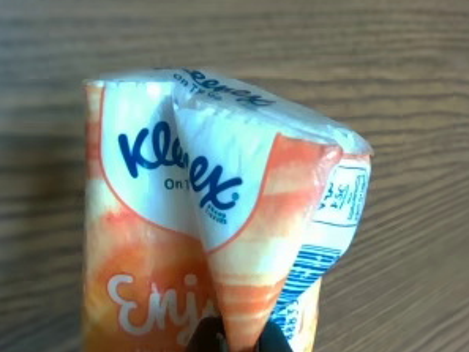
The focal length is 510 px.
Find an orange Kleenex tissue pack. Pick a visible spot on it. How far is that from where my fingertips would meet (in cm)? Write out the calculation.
Where the fingertips would meet: pixel (245, 347), depth ≈ 9.5 cm
Orange Kleenex tissue pack: pixel (228, 174), depth ≈ 8.2 cm
Forward = object depth - fingertip depth = 8.2 - 9.5 = -1.3 cm
Right of the fingertips ≈ -0.3 cm
Down from the fingertips ≈ -3.2 cm
Straight-line distance = sqrt(forward^2 + right^2 + down^2) = sqrt((-1.3)^2 + (-0.3)^2 + (-3.2)^2) = 3.5 cm
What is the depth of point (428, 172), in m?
0.31
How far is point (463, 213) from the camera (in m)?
0.34
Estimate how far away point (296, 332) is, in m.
0.10
